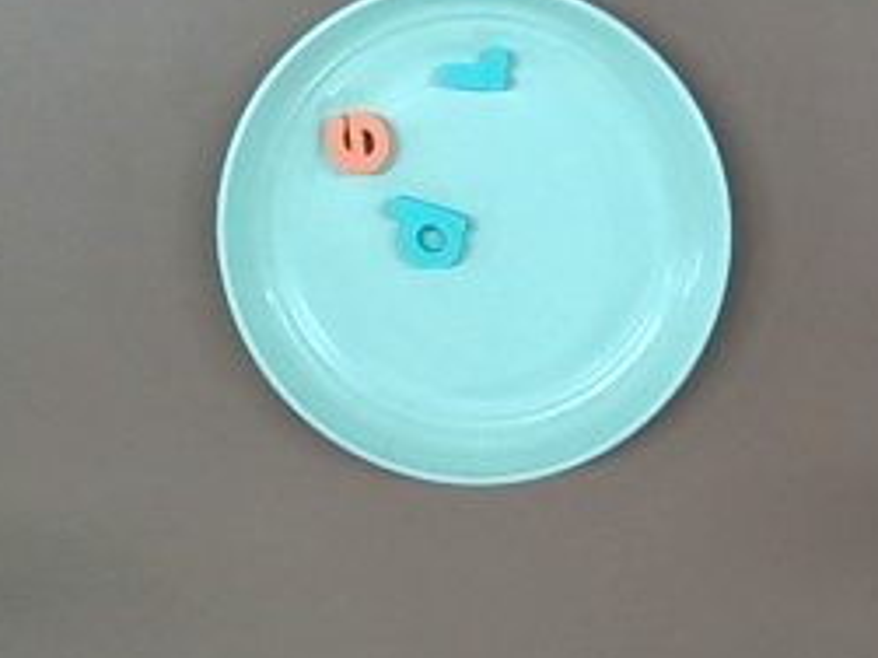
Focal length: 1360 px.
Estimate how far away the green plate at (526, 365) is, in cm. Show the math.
Physical size ≈ 20.0 cm
Edges: (215, 231), (732, 231)
Apparent size = 732 - 215 = 517 px
Depth = focal length * physical size / apparent size = 1360 * 20.0 / 517 = 52.6 cm
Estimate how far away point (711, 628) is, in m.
0.58
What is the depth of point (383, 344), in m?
0.55
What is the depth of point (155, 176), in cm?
54.6
